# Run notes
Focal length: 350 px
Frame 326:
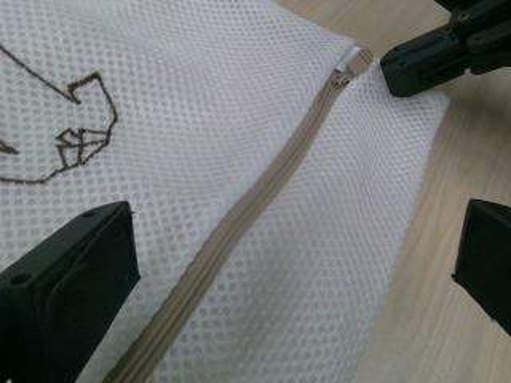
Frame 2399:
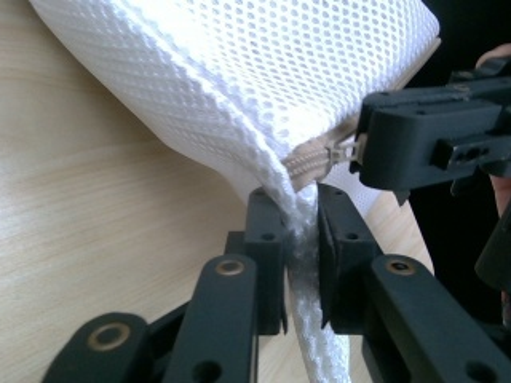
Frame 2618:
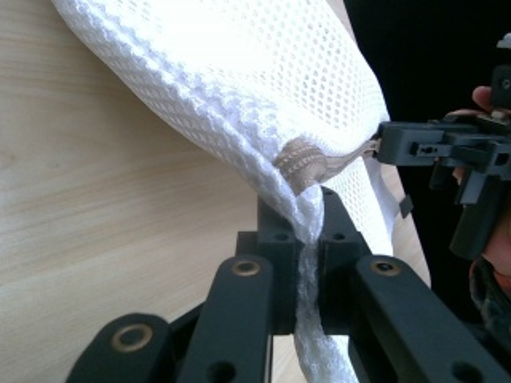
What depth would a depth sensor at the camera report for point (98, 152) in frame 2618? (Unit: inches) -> ~6.5 inches
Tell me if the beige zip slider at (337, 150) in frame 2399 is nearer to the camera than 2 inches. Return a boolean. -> false
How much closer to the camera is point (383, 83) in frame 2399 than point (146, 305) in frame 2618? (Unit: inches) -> 1.2 inches
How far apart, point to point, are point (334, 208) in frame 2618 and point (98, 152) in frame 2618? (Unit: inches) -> ~4.7 inches
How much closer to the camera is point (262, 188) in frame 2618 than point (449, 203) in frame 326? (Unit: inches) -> 3.8 inches
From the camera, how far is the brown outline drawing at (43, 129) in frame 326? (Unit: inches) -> ~5.4 inches
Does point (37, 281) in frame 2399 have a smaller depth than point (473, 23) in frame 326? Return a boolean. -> true
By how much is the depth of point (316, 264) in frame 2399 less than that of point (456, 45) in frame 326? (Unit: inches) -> 3.3 inches
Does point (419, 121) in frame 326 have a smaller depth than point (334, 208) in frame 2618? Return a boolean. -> false
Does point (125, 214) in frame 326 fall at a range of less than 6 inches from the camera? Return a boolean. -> true
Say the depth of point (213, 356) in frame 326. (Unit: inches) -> ~3.9 inches
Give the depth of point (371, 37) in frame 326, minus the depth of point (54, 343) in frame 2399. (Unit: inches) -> 4.5 inches
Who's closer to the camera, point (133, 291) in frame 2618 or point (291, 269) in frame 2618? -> point (291, 269) in frame 2618
